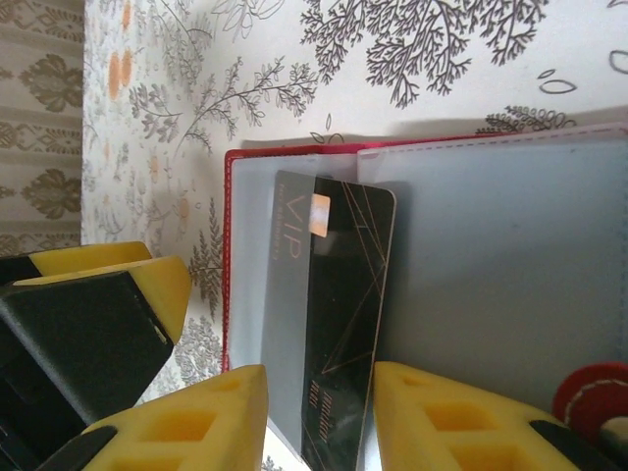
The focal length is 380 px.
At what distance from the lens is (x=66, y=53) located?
474 millimetres

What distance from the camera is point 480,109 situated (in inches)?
3.30

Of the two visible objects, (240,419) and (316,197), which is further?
(316,197)

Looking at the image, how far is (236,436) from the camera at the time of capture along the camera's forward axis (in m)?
0.062

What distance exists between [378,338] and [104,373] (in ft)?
0.310

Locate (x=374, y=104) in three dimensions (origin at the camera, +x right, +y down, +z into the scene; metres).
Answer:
(0.016, -0.037, 0.107)

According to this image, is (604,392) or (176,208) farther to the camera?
(176,208)

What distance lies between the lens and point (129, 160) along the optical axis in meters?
0.299

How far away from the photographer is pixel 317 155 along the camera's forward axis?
4.81 inches

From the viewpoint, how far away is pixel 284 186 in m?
0.131

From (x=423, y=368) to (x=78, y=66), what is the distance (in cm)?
57.1

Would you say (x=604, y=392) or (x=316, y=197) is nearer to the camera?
(x=604, y=392)

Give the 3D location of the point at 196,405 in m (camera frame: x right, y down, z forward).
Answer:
(-0.022, 0.032, 0.071)

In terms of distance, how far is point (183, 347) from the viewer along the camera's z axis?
22.3 cm

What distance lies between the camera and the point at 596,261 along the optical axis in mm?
67

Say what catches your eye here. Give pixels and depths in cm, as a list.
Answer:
- black credit card [344,294]: 10.7 cm

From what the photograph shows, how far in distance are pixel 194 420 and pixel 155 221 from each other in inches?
8.12

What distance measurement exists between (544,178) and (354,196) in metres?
0.044
